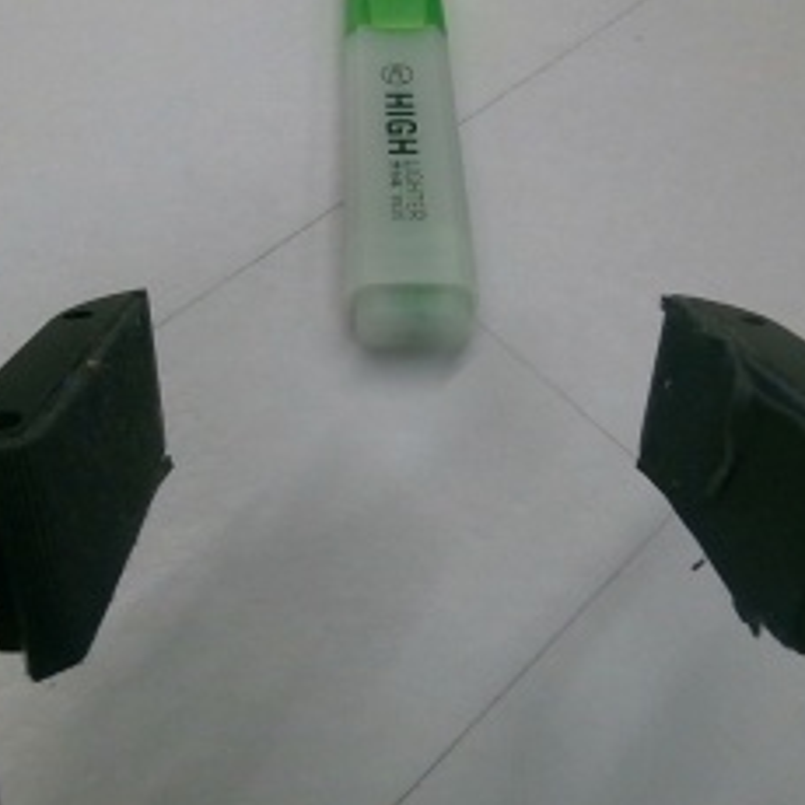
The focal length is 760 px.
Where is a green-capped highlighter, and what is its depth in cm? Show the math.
Position in the image: (407, 225)
Endpoints: (344, 173), (460, 173)
Apparent size = 460 - 344 = 116 px
True size ~ 2.4 cm
Depth = focal length * true size / apparent size = 760 * 2.4 / 116 = 15.7 cm
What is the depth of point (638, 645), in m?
0.125
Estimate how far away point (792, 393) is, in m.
0.079
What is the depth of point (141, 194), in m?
0.167
